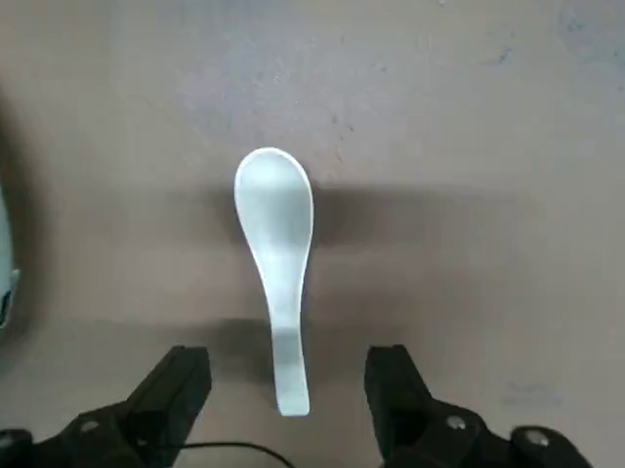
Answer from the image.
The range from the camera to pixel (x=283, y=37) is 17.2 cm.
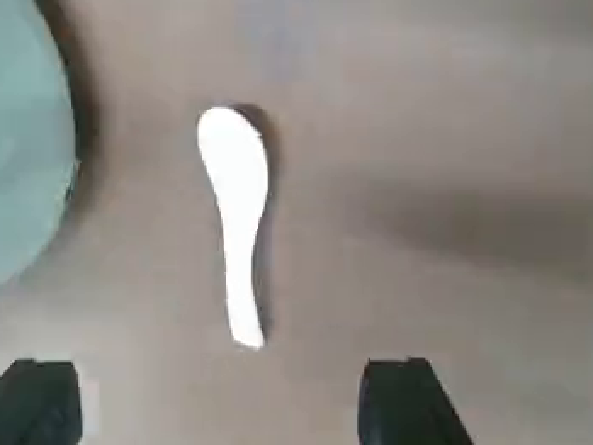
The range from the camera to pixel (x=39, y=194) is 33.4 cm.
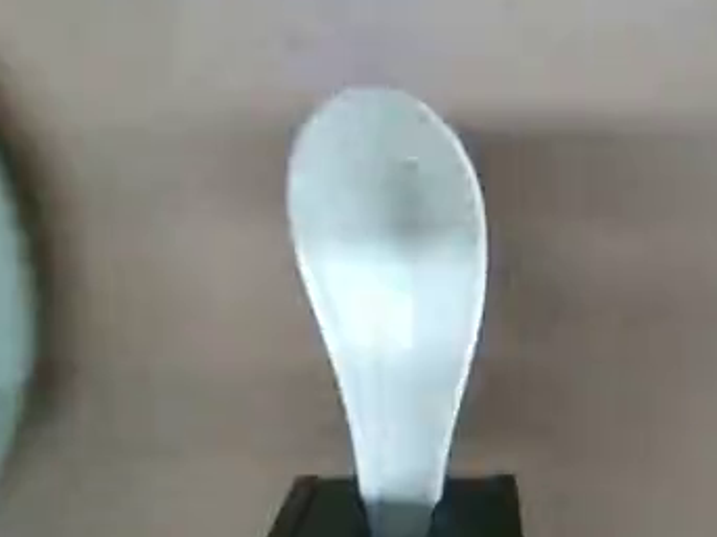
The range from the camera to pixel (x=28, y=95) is 27.7 cm.
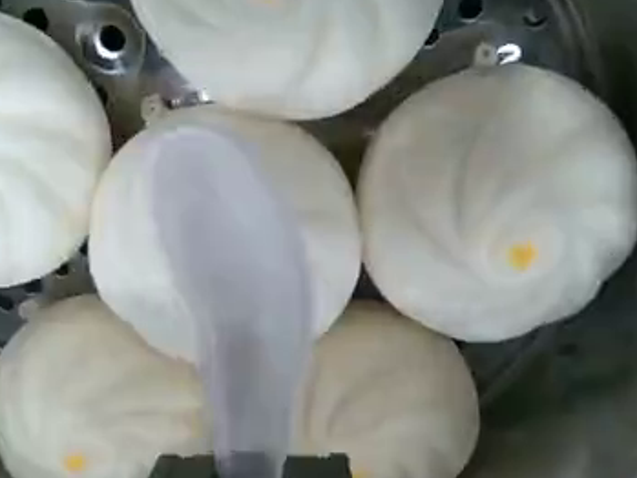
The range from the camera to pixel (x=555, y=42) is 20.6 cm.
